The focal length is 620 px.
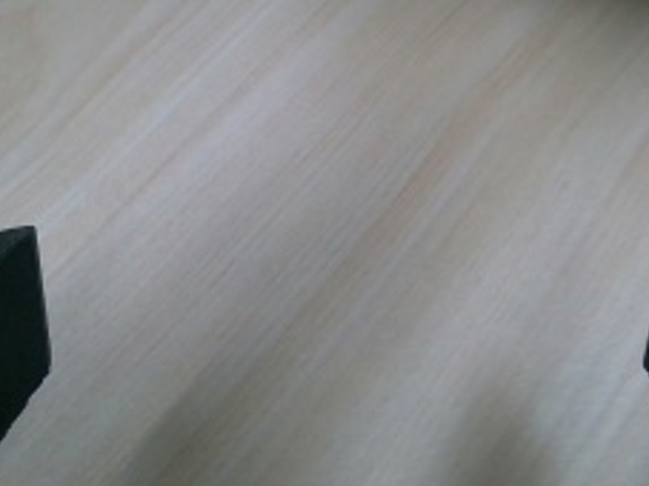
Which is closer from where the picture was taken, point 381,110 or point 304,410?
point 304,410

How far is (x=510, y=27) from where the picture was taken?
6.65 inches

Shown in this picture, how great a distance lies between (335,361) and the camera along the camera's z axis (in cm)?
13.0

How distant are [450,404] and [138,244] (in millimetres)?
75

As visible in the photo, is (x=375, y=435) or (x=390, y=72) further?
(x=390, y=72)

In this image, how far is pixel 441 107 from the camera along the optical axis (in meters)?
0.157

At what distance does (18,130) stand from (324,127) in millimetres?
76

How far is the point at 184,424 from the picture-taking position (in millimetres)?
123

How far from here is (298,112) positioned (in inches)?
6.07

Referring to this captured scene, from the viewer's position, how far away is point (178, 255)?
13.7 cm

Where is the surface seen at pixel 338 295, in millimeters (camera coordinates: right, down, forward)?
(3, 11, 136)

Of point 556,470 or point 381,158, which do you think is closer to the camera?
point 556,470

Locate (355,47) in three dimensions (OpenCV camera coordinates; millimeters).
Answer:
(8, -52, 164)

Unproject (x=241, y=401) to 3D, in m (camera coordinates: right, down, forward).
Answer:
(-0.017, 0.032, 0.126)

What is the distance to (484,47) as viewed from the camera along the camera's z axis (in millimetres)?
166

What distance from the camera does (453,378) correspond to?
0.130 metres

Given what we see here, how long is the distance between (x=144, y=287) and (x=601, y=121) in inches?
4.67

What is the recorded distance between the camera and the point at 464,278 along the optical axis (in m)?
0.139

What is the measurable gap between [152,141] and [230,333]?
52 millimetres

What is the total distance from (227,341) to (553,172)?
0.285 feet

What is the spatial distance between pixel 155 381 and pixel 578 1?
15.1 centimetres
